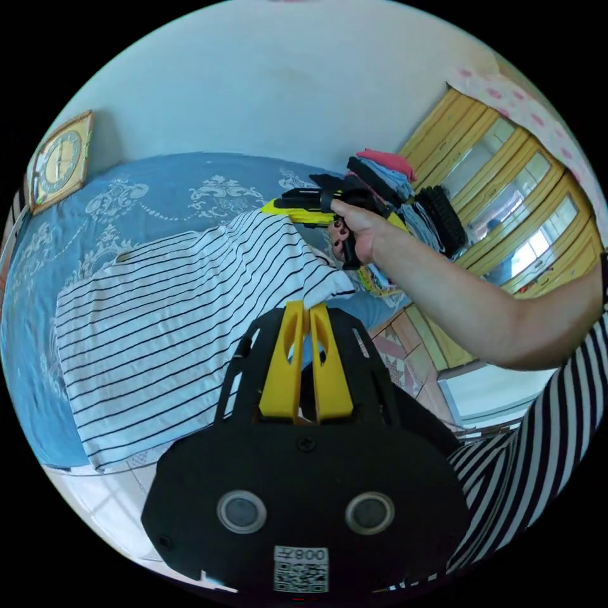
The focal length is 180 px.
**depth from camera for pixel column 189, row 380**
30.2cm.

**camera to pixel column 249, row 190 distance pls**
72.4cm.

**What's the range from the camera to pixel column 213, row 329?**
37.8cm.

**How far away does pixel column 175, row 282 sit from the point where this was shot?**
38.0cm.

